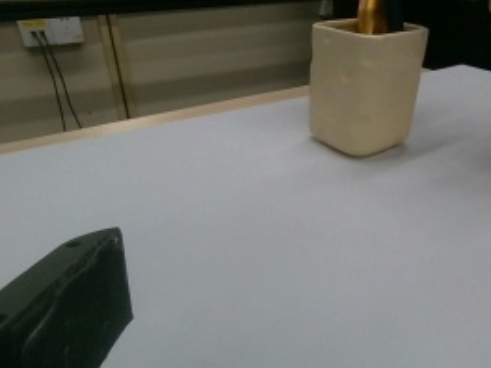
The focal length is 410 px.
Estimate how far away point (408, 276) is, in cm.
24.6
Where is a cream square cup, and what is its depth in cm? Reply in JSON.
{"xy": [365, 67], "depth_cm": 32.8}
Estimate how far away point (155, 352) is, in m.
0.199
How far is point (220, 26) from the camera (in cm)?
154.2
